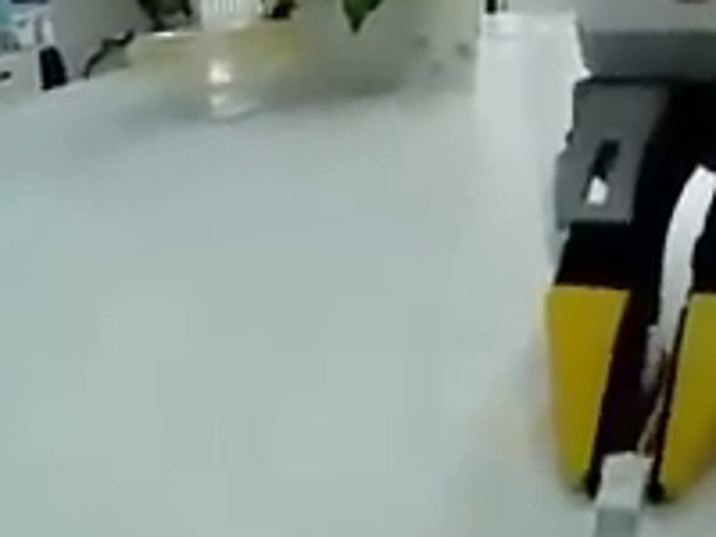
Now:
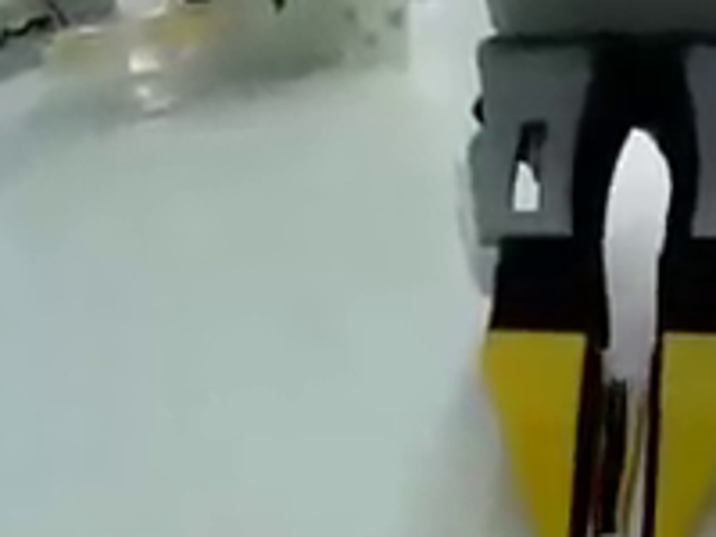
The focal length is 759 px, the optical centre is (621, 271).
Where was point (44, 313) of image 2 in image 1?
[118, 268]
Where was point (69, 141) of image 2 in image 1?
[148, 135]
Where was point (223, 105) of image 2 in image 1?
[296, 115]
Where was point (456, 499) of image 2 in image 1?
[465, 427]
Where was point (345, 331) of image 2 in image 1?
[389, 299]
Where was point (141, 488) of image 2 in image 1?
[192, 401]
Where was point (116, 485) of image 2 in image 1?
[170, 397]
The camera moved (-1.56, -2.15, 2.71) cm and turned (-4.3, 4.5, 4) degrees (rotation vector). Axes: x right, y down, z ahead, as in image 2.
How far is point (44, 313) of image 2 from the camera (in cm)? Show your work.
In image 1: (118, 268)
Lens distortion: too large to triangulate
Depth ≈ 22.8 cm
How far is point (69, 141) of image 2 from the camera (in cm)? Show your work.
In image 1: (148, 135)
Lens distortion: too large to triangulate
Depth ≈ 45.6 cm
